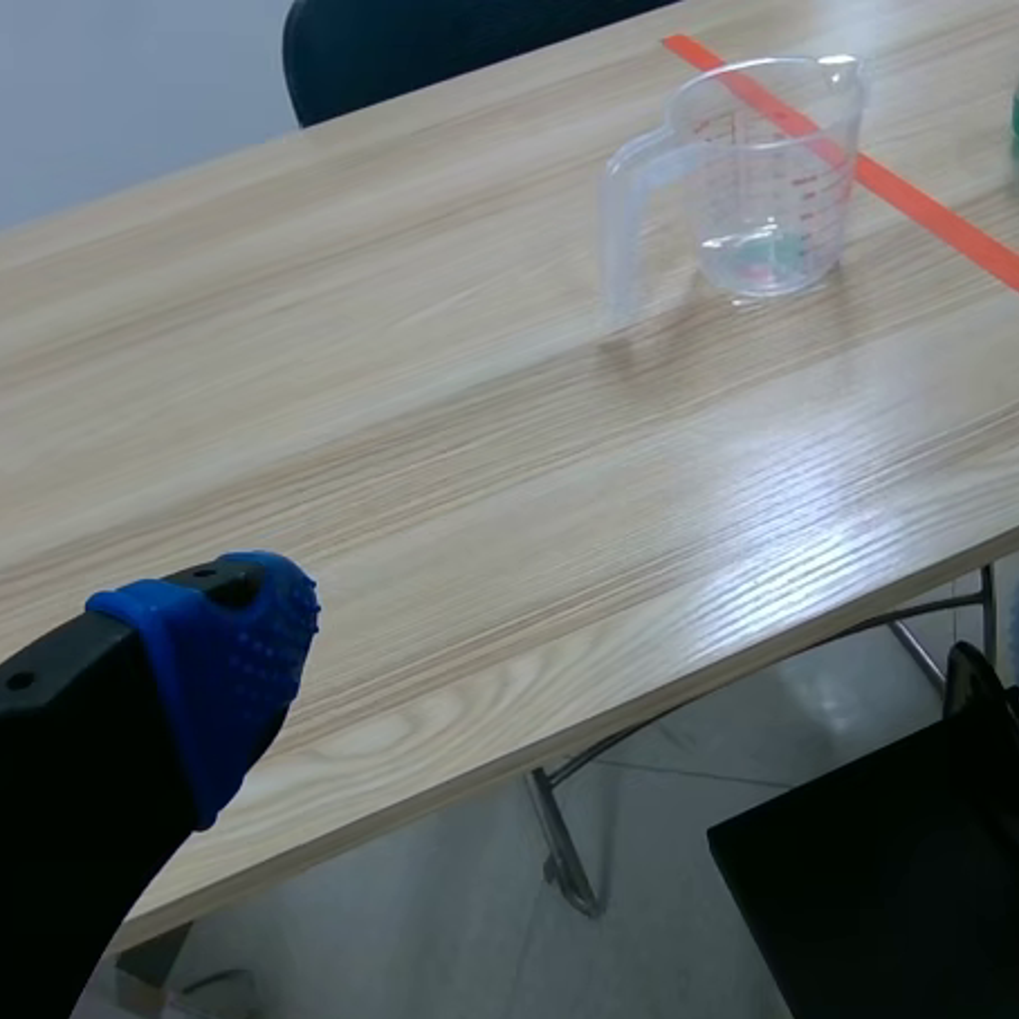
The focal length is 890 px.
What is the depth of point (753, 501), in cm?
35.8
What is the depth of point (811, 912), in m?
0.470
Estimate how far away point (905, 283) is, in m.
0.434
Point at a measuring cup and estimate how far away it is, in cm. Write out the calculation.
Location: (759, 245)
Edge pixels: (712, 72), (755, 295)
Span in pixels = √((755 − 712)² + (295 − 72)²) = 227 px
Real span ≈ 11.0 cm
Depth = focal length × real span ÷ span in pixels = 890 × 11.0 ÷ 227 = 43.1 cm
